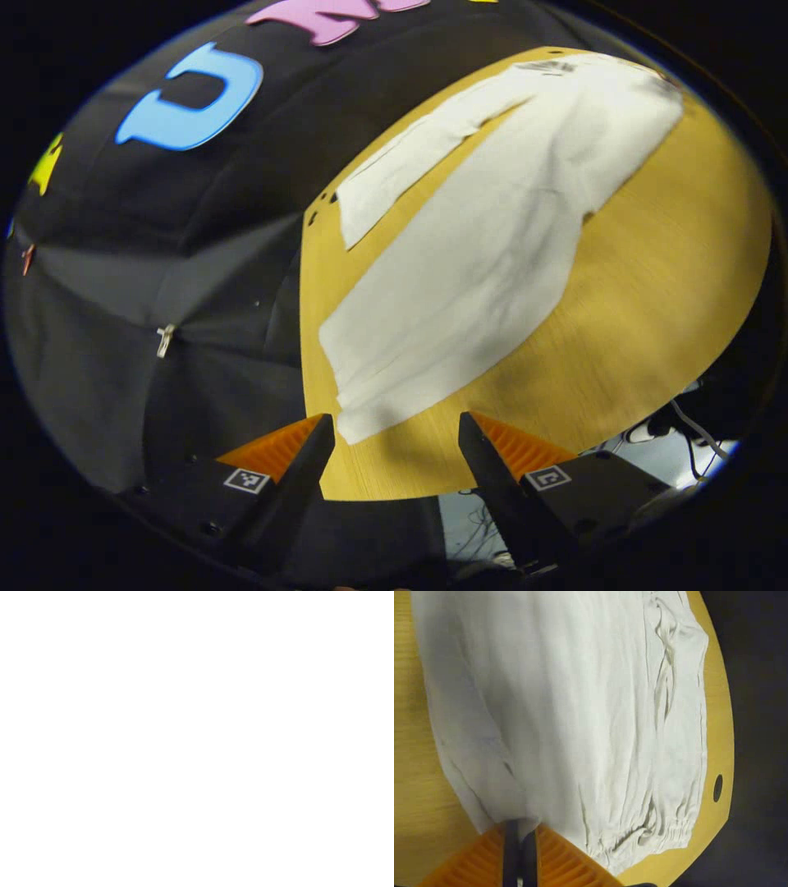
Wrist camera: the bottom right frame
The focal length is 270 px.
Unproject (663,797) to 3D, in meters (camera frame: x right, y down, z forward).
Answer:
(0.082, 0.072, 0.275)

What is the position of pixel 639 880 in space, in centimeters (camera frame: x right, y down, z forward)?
(7.4, 19.8, 28.1)

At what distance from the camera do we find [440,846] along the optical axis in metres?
0.110

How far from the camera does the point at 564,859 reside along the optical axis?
0.103 m

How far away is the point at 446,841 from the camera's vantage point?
0.112 metres

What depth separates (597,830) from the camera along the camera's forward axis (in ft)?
0.635

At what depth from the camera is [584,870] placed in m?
0.095

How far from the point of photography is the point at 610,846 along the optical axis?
0.703 ft

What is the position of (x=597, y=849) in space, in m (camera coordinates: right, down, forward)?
(0.011, 0.103, 0.199)

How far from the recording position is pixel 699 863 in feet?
1.775

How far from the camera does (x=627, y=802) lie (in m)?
0.223

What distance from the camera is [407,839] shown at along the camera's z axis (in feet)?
0.318
